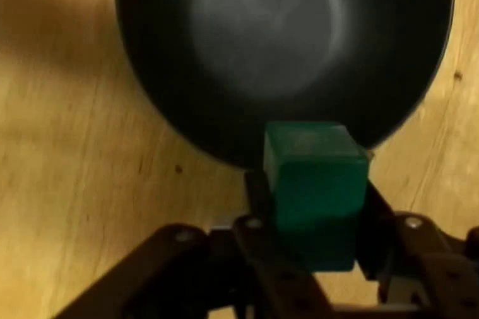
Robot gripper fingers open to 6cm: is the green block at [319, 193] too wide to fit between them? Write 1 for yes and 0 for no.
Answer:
0
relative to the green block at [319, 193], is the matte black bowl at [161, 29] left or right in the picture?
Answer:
Left
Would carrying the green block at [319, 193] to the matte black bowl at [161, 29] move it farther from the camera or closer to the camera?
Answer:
Farther
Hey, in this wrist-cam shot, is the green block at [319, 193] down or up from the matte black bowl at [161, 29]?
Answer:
Down
